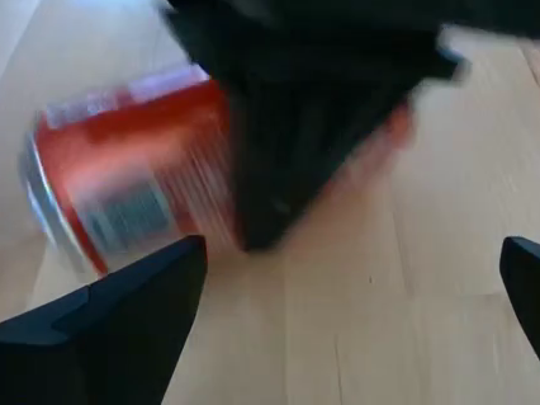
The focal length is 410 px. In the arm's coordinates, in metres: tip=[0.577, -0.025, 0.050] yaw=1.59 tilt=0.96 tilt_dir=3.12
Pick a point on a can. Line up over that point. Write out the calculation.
Can: at (126, 159)
Spot straight below the gripper: (333, 312)
Offset right in the image ≈ -0.069 m
Offset up in the image ≈ 0.032 m
Image right, in the arm's axes = (cos(yaw), sin(yaw)) = (cos(1.59), sin(1.59)) = (-0.019, 1.000)
Image up, in the arm's axes = (-sin(yaw), cos(yaw)) = (-1.000, -0.019)
Move = offset right × image right + offset up × image up = -0.069 × (-0.019, 1.000) + 0.032 × (-1.000, -0.019) = (-0.031, -0.070) m
Goal = tip + move = (0.577, -0.025) + (-0.031, -0.070) = (0.546, -0.095) m
Length of the move = √((-0.031)² + (-0.070)²) = 0.077 m
Already lined up (within 0.02 m)? 0.077 ≥ 0.02, so no
